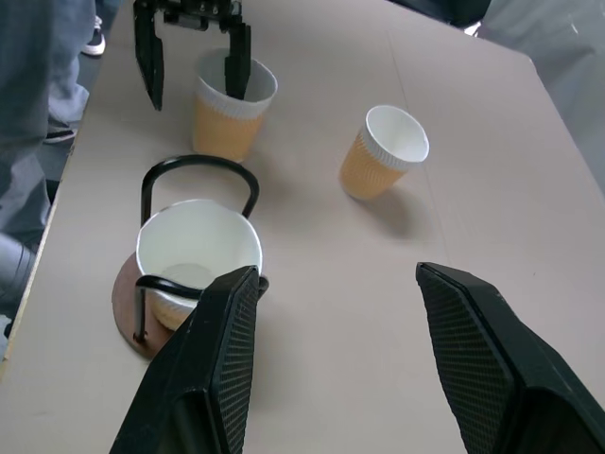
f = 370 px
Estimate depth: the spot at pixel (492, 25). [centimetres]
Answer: Approx. 94.7 centimetres.
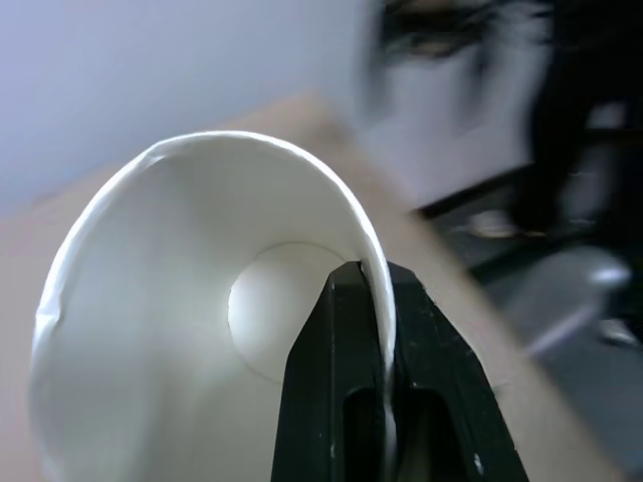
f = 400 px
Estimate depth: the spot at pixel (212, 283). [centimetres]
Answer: Approx. 12.6 centimetres.
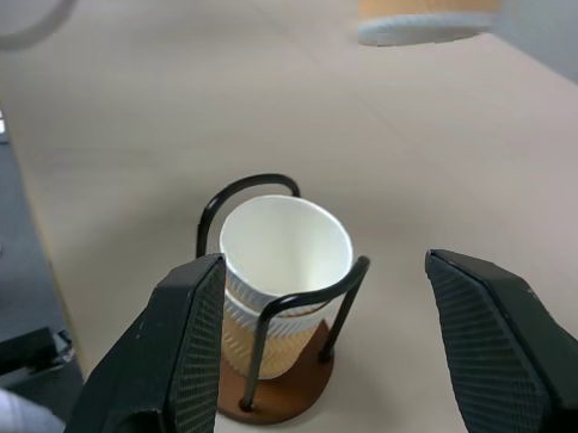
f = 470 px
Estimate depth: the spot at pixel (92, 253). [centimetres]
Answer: Approx. 35.0 centimetres.
